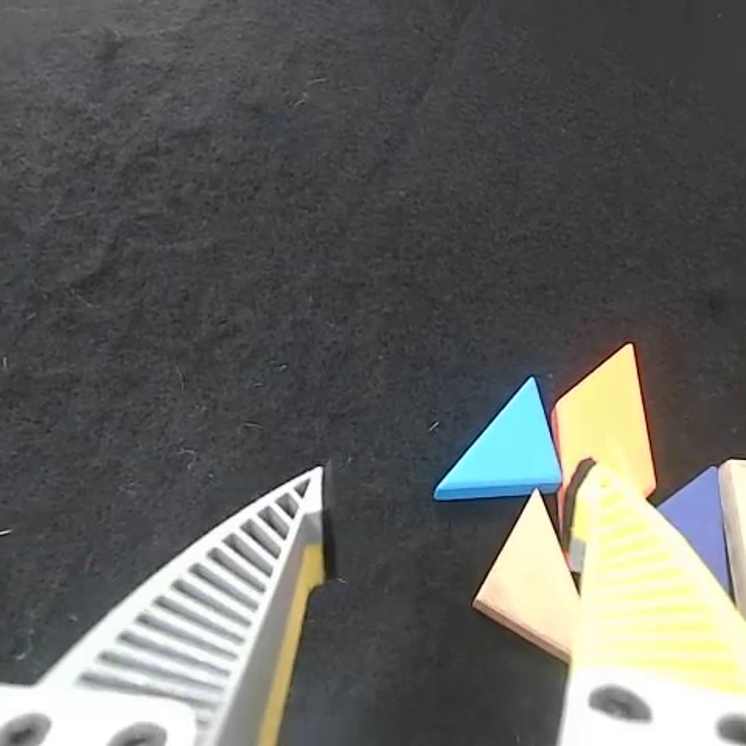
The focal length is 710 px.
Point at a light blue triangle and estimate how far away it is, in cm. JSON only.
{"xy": [504, 454], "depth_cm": 18.9}
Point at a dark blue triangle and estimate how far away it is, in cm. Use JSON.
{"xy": [697, 522], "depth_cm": 18.5}
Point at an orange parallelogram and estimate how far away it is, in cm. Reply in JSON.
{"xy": [610, 420], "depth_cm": 19.7}
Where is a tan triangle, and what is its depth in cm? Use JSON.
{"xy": [532, 575], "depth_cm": 17.4}
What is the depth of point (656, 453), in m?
0.20
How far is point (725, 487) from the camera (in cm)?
19.0
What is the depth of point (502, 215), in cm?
24.8
